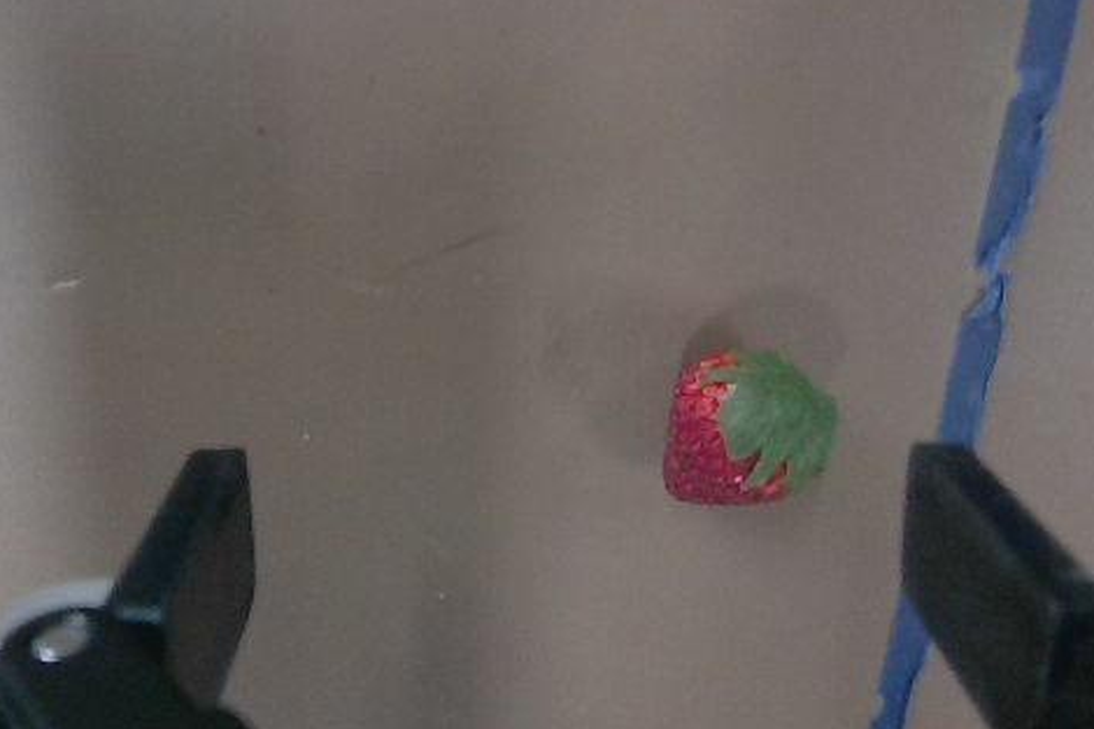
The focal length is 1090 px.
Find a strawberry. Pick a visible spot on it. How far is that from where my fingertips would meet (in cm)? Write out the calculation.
Where the fingertips would meet: at (574, 475), depth ≈ 15.9 cm
Strawberry: at (748, 422), depth ≈ 20.3 cm
Forward = object depth - fingertip depth = 20.3 - 15.9 = 4.4 cm
Right of the fingertips ≈ 3.5 cm
Down from the fingertips ≈ 0.1 cm
Straight-line distance = √(forward² + right² + down²) = √(4.4² + 3.5² + 0.1²) = 5.6 cm
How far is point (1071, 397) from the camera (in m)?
0.236
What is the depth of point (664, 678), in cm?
25.2
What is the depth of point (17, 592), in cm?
23.6
